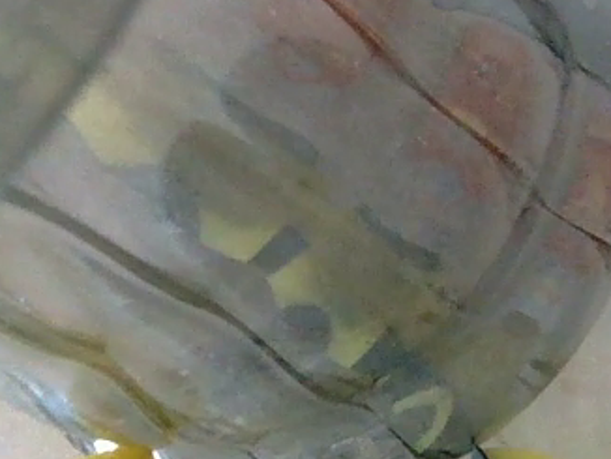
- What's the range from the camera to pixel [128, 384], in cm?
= 7.7
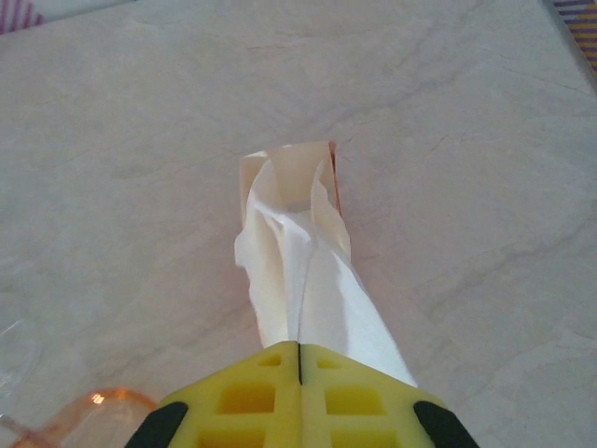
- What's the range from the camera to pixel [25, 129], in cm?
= 32.9
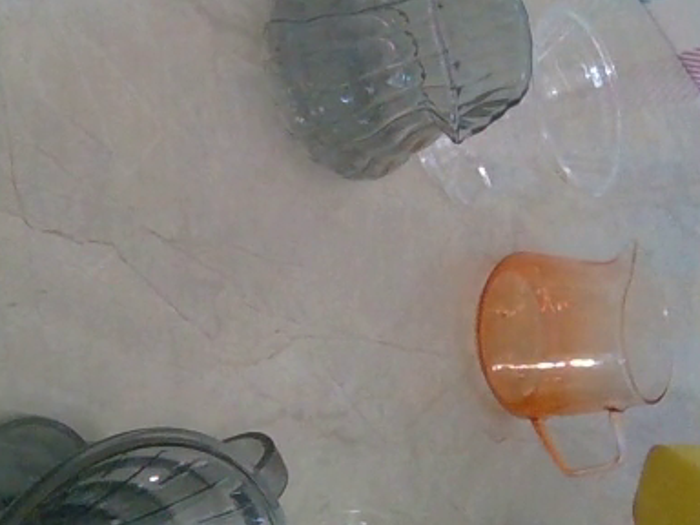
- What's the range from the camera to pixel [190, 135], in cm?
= 30.0
